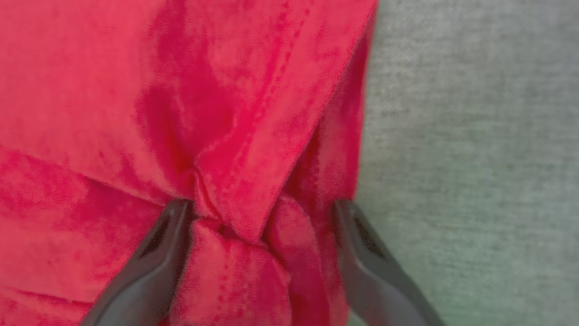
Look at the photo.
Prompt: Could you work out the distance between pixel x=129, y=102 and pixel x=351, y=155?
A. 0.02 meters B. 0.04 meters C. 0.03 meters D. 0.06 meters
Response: D

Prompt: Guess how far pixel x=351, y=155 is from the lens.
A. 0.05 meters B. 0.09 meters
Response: B

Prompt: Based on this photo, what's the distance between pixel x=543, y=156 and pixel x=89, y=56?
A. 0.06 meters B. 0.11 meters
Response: B

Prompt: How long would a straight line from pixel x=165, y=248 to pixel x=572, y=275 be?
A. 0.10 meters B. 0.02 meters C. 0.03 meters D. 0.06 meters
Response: A

